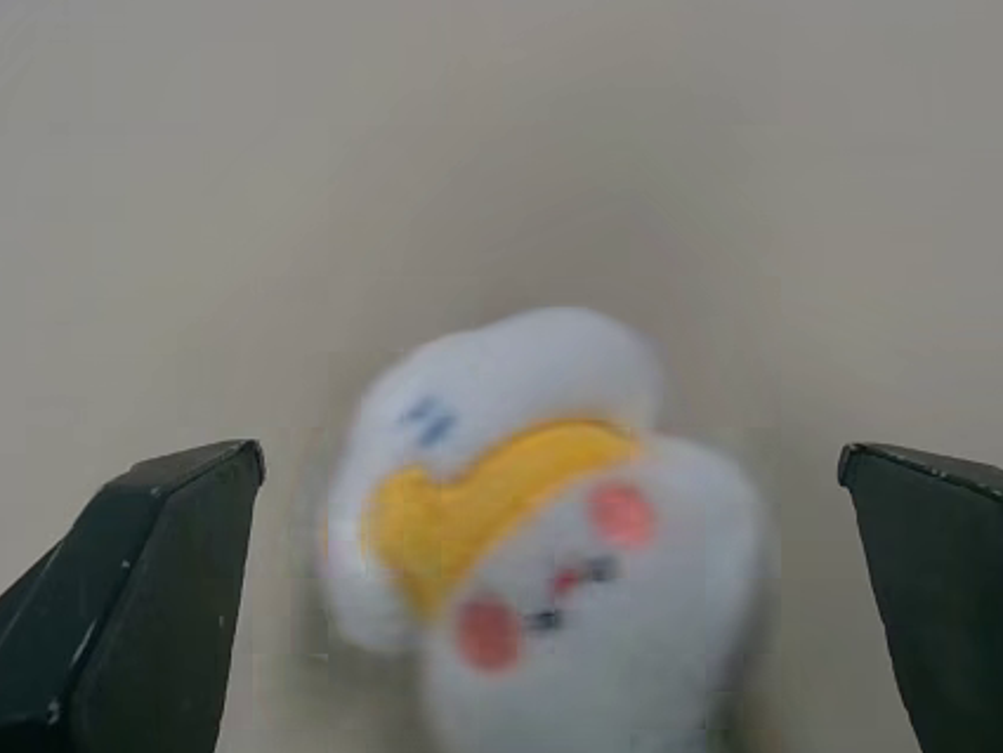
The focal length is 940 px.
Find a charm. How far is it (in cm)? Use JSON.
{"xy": [539, 567], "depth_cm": 10.8}
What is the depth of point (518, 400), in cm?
12.2
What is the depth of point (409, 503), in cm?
12.0
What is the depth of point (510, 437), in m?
0.121
